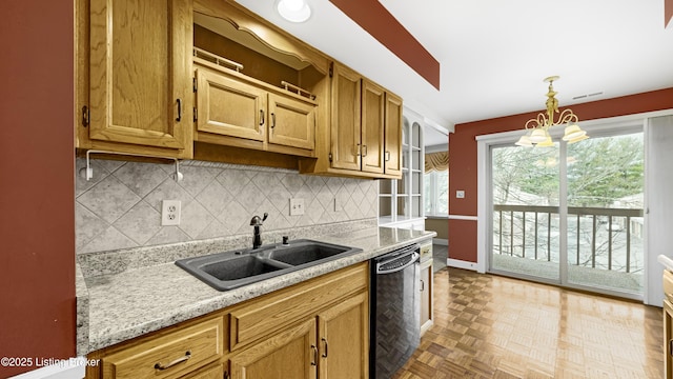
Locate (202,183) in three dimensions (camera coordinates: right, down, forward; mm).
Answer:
(-718, -31, 1459)

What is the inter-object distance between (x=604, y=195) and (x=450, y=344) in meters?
2.84

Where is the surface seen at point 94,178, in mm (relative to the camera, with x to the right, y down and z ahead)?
(-1017, -46, 1144)

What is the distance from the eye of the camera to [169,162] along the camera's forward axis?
131 centimetres

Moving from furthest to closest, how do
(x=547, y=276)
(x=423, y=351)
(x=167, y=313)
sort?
1. (x=547, y=276)
2. (x=423, y=351)
3. (x=167, y=313)

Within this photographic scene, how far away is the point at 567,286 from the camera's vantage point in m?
3.47

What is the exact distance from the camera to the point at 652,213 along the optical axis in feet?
9.66

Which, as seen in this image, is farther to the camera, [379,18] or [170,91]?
[379,18]

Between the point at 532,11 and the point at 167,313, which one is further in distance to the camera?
the point at 532,11

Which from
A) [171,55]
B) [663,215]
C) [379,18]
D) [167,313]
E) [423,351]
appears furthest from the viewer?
[663,215]

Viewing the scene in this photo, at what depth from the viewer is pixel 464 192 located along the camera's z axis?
4.29 metres

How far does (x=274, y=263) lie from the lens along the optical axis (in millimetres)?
1321

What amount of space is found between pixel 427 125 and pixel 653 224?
2.72 metres

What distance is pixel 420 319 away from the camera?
2.14 m

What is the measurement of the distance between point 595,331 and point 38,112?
3.67 metres

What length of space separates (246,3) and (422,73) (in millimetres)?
1387

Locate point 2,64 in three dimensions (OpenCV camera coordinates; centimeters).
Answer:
(-62, -23, 51)

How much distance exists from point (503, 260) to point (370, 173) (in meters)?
3.13

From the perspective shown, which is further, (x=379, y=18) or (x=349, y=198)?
(x=349, y=198)

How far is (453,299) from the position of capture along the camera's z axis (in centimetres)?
306

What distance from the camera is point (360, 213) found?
254 cm

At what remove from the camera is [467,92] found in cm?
308

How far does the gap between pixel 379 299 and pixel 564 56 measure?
8.18 feet
